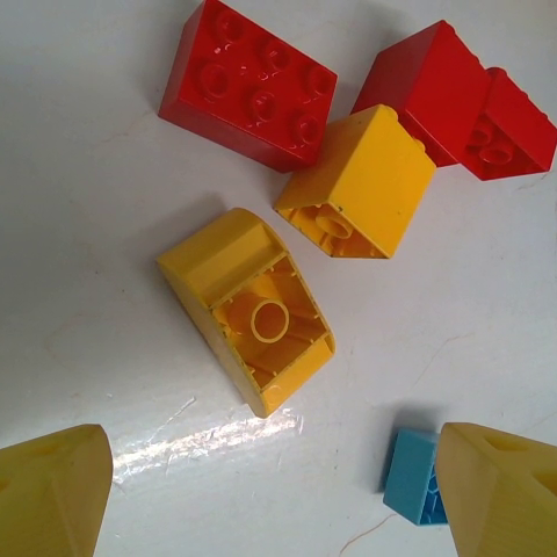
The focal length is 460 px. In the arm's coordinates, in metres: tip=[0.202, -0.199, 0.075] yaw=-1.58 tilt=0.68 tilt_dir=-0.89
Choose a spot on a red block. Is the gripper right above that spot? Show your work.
Red block: at (463, 99)
Where the gripper would land: (171, 383)
Offset right in the image ~ 0.097 m
Offset up in the image ~ 0.096 m
Image right, in the arm's axes = (cos(yaw), sin(yaw)) = (cos(-1.58), sin(-1.58)) = (-0.009, -1.000)
Image up, in the arm's axes = (-sin(yaw), cos(yaw)) = (1.000, -0.009)
Move = offset right * image right + offset up * image up = 0.097 * (-0.009, -1.000) + 0.096 * (1.000, -0.009) = (0.095, -0.098) m
New position = tip + move = (0.202, -0.199) + (0.095, -0.098) = (0.297, -0.297) m
Length of the move = sqrt(0.095**2 + (-0.098)**2) = 0.136 m
Lined up (within 0.02 m)? 0.136 >= 0.02, so no
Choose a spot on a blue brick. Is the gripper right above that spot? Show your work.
Blue brick: at (412, 475)
Where the gripper would land: (171, 383)
Offset right in the image ~ 0.093 m
Offset up in the image ~ -0.047 m
Image right, in the arm's axes = (cos(yaw), sin(yaw)) = (cos(-1.58), sin(-1.58)) = (-0.009, -1.000)
Image up, in the arm's axes = (-sin(yaw), cos(yaw)) = (1.000, -0.009)
Move = offset right * image right + offset up * image up = 0.093 * (-0.009, -1.000) + (-0.047) * (1.000, -0.009) = (-0.048, -0.093) m
New position = tip + move = (0.202, -0.199) + (-0.048, -0.093) = (0.154, -0.292) m
Length of the move = sqrt((-0.048)**2 + (-0.093)**2) = 0.105 m
Lined up (within 0.02 m)? 0.105 >= 0.02, so no
